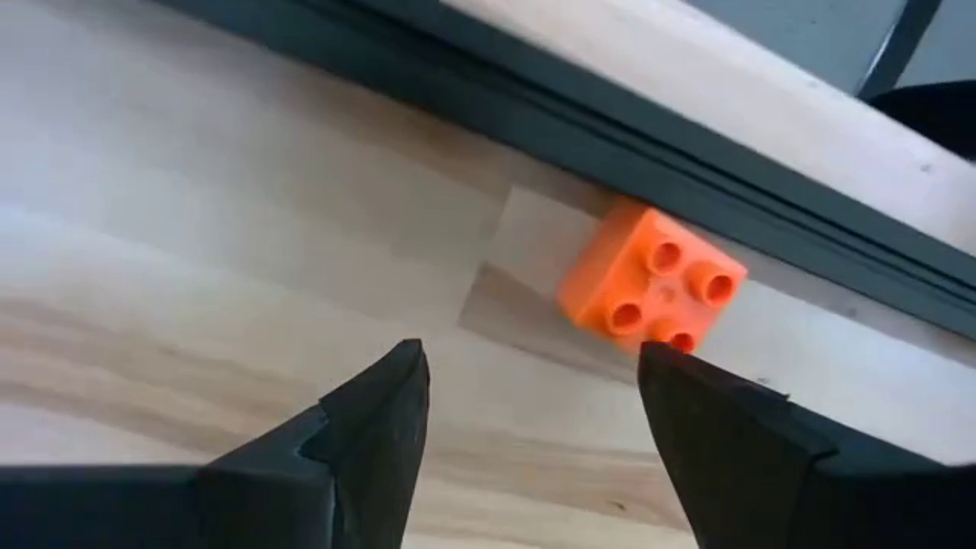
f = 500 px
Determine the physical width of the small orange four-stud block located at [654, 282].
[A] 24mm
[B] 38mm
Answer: B
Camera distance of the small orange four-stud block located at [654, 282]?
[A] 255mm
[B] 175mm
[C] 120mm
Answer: C
